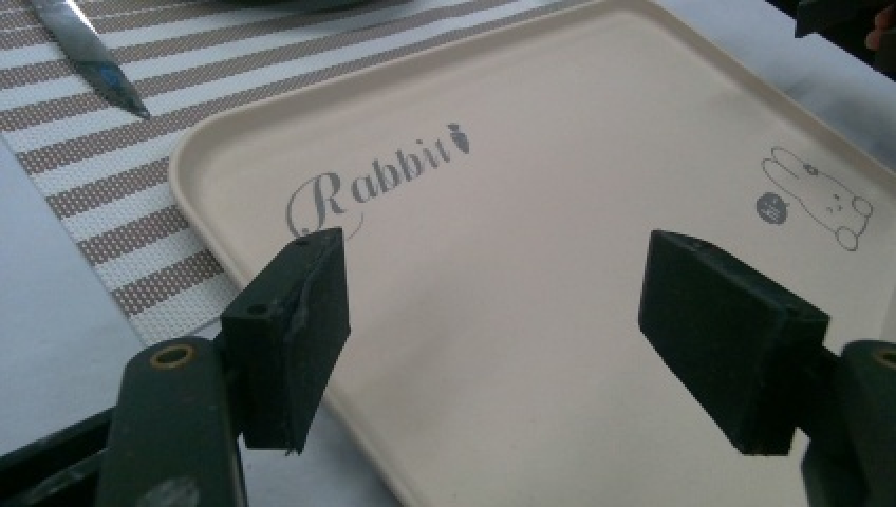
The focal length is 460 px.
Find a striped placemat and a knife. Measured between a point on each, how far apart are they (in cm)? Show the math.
Striped placemat: at (212, 55), depth ≈ 21.3 cm
Knife: at (83, 49), depth ≈ 19.2 cm
Offset in the image plane ≈ 4.4 cm
Depth offset = 21.3 − 19.2 = 2.1 cm
Straight-line distance = √(offset in the image plane² + depth offset²) = √(4.4² + 2.1²) = 4.9 cm
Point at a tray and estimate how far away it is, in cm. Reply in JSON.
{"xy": [499, 157], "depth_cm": 22.3}
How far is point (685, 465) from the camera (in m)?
0.159
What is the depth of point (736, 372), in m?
0.076
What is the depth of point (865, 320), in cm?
23.2
